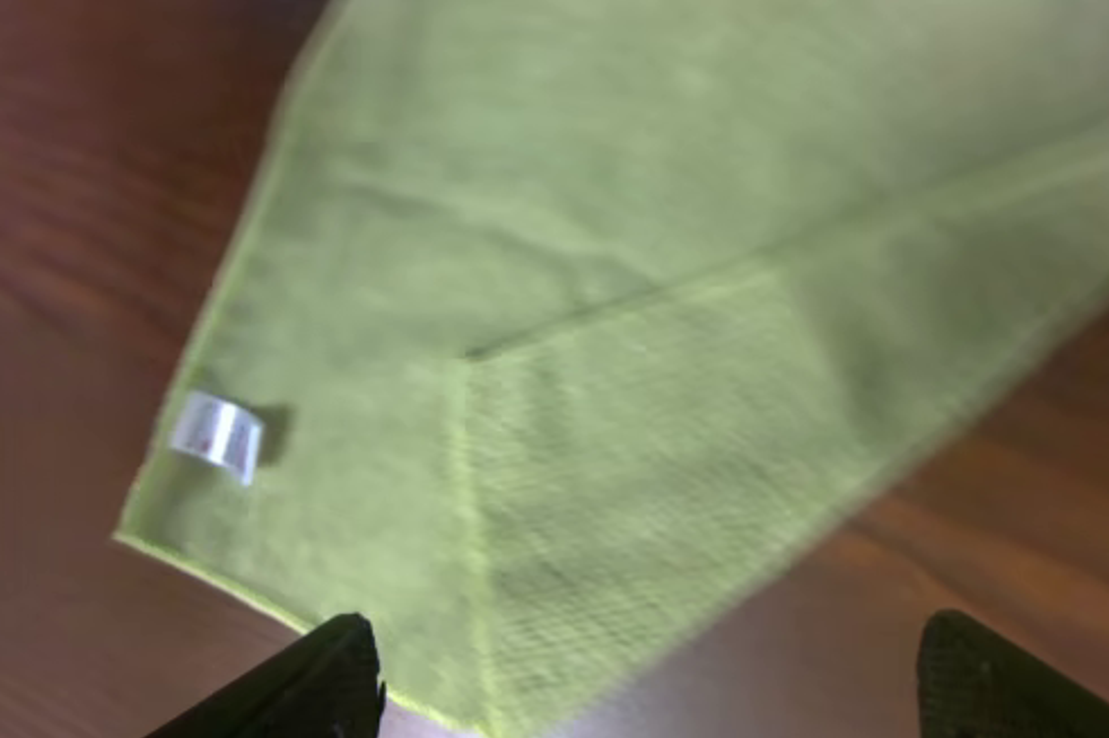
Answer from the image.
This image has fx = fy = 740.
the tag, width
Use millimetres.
23 millimeters

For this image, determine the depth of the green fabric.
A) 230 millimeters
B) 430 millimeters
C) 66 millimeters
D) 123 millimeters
A) 230 millimeters

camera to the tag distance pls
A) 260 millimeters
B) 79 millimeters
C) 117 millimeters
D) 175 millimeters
A) 260 millimeters

